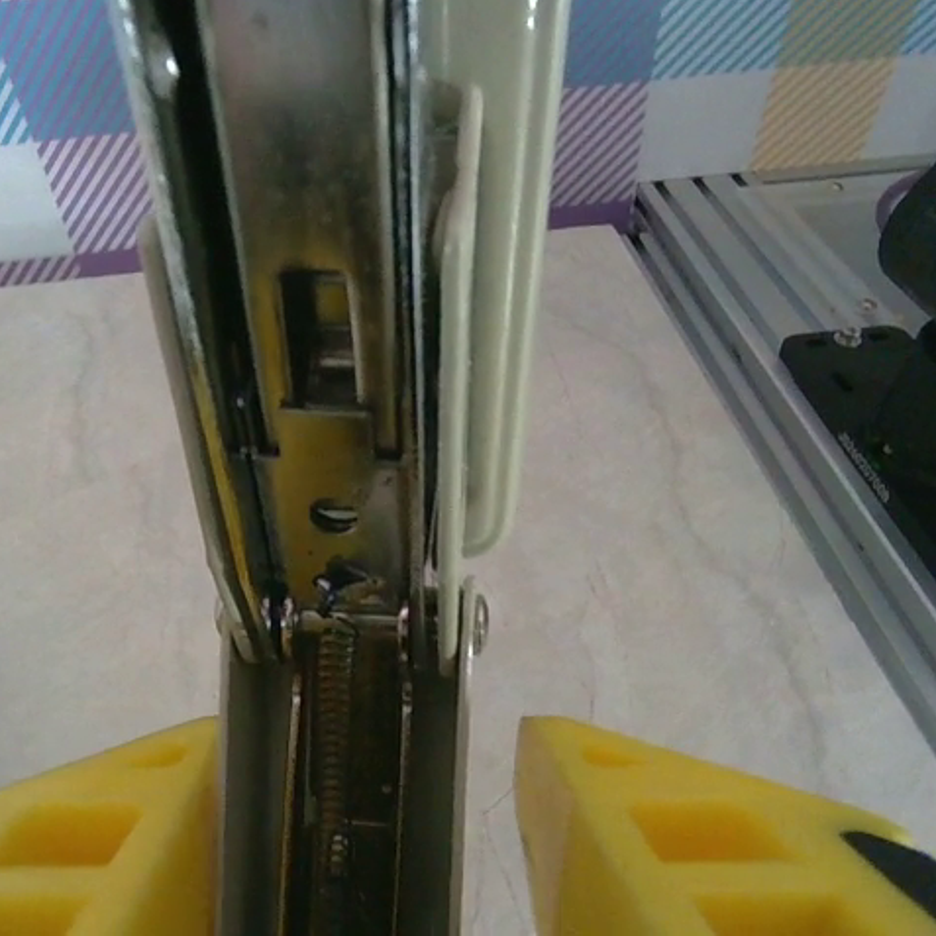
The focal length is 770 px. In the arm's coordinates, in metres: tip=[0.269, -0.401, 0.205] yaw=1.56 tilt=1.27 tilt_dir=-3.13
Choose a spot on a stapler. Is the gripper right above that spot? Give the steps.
Stapler: at (330, 387)
Spot straight below the gripper: (381, 759)
Offset right in the picture ≈ 0.000 m
Offset up in the picture ≈ 0.012 m
Picture right, in the arm's axes = (cos(yaw), sin(yaw)) = (cos(1.56), sin(1.56)) = (0.011, 1.000)
Picture up, in the arm's axes = (-sin(yaw), cos(yaw)) = (-1.000, 0.011)
Move = offset right × picture right + offset up × picture up = 0.000 × (0.011, 1.000) + 0.012 × (-1.000, 0.011) = (-0.012, 0.000) m
New position = tip + move = (0.269, -0.401) + (-0.012, 0.000) = (0.257, -0.401) m
Distance to move = √((-0.012)² + 0.000²) = 0.012 m
Lined up (within 0.02 m)? 0.012 < 0.02, so yes
